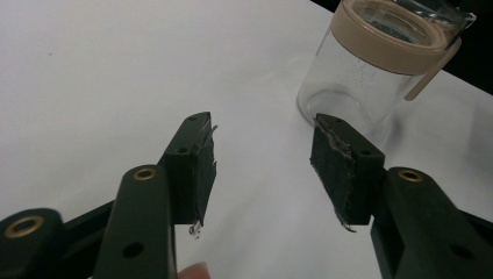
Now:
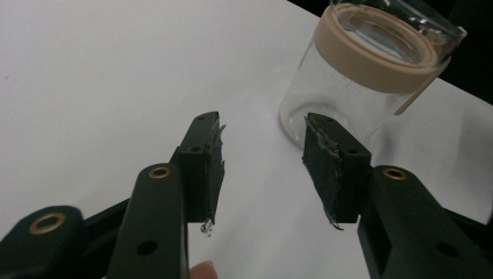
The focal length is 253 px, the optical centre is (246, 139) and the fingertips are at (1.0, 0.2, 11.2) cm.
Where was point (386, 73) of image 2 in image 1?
[400, 54]
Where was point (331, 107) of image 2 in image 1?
[346, 93]
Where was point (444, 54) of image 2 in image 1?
[453, 37]
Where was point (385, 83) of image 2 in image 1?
[398, 64]
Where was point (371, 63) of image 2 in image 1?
[385, 45]
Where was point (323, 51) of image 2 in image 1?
[340, 37]
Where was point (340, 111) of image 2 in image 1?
[353, 96]
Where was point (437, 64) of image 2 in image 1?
[447, 47]
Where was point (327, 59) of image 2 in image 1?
[343, 44]
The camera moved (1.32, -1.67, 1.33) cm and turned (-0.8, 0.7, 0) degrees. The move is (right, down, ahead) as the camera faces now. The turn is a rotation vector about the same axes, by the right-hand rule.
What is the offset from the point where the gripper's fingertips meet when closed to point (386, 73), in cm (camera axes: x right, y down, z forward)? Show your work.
Match in image 1: (400, 54)
Lens distortion: small
Corrected for the turn = (400, 54) rotated by (0.8, -0.7, 0) degrees = (397, 51)
Shift in y = 51 − 73 = -22 px
Pixels from centre = 51 − 139 = -88 px
Depth = (focal length × move down − pixels from centre × move ahead) ÷ shift = (253 × (-1.67) − (-88) × 1.33) ÷ (-22) = (-422.51 − (-117.04)) ÷ (-22) = -305.47 ÷ (-22) = 13.9 cm
Right of the camera = (x − centre x) × depth ÷ focal length = (386 − 246) × 13.9 ÷ 253 = 7.7 cm
Down from the camera = (y − centre y) × depth ÷ focal length = (73 − 139) × 13.9 ÷ 253 = -3.6 cm
From the fingertips = (right, down, depth) − fingertips = (7.7, -3.6, 13.9) − (1.0, 0.2, 11.2) = (6.7, -3.8, 2.7) cm
If I closed now, would that point be between the fingertips? no
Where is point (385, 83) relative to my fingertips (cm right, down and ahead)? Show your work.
Match in image 1: (398, 64)
Lens distortion: small
Corrected for the turn = (398, 64) rotated by (0.8, -0.7, 0) degrees = (394, 61)
Shift in y = 61 − 83 = -22 px
Pixels from centre = 61 − 139 = -78 px
Depth = (focal length × move down − pixels from centre × move ahead) ÷ shift = (253 × (-1.67) − (-78) × 1.33) ÷ (-22) = (-422.51 − (-103.74)) ÷ (-22) = -318.77 ÷ (-22) = 14.5 cm
Right of the camera = (x − centre x) × depth ÷ focal length = (385 − 246) × 14.5 ÷ 253 = 8.0 cm
Down from the camera = (y − centre y) × depth ÷ focal length = (83 − 139) × 14.5 ÷ 253 = -3.2 cm
From the fingertips = (right, down, depth) − fingertips = (8.0, -3.2, 14.5) − (1.0, 0.2, 11.2) = (7.0, -3.4, 3.3) cm
If I closed now, would that point be between the fingertips? no
